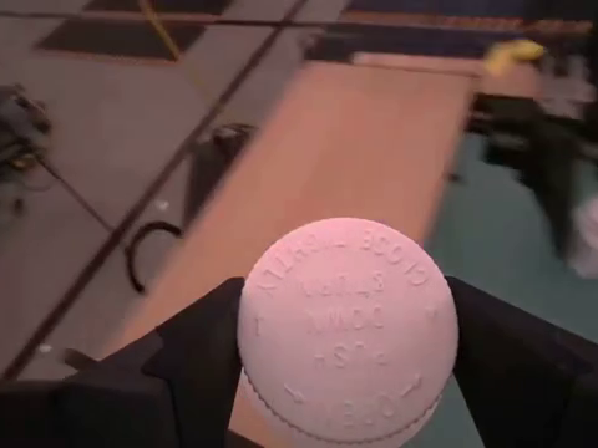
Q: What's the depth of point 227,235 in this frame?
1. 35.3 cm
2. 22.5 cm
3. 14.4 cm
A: 1
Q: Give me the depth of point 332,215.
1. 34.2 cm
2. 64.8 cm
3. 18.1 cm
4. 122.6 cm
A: 1
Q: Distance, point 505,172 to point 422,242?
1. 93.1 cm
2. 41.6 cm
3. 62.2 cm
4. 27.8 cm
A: 4
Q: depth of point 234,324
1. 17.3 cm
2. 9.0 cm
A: 2
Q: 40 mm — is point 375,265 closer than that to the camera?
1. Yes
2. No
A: 2
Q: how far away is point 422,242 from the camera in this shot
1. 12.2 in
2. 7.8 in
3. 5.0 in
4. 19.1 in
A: 1
